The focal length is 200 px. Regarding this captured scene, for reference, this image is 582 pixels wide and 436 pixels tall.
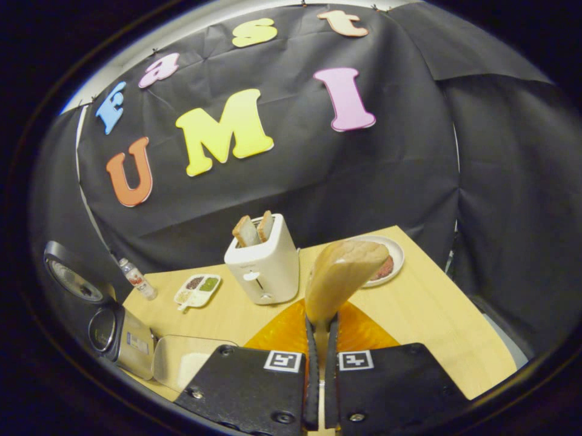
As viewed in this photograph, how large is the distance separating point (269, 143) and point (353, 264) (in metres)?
0.648

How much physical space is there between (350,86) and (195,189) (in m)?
0.713

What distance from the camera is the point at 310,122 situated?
589 millimetres

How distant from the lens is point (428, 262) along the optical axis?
1.192 ft

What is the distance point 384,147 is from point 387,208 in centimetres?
27.0

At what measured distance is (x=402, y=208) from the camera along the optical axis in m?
0.685

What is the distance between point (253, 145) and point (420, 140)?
623 mm

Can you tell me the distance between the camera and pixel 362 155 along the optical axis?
62.3cm

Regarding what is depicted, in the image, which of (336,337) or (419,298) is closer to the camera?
(336,337)

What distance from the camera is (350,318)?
10.1cm

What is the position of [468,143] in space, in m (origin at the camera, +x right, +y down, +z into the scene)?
(0.658, -0.336, 0.450)

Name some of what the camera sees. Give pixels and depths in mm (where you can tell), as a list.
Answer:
- toaster (265, 264): 371 mm
- wooden spoon (341, 275): 83 mm
- table (438, 327): 208 mm
- clear container (187, 360)
- plate (396, 256): 418 mm

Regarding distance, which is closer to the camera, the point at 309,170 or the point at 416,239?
the point at 309,170

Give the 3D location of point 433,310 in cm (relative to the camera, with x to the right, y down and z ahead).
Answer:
(25.5, 19.7, 24.7)

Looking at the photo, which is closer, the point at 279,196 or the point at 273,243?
the point at 273,243

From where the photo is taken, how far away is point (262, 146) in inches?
25.16

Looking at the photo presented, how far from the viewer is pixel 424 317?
24.4 cm

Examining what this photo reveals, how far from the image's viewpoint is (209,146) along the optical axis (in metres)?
0.644
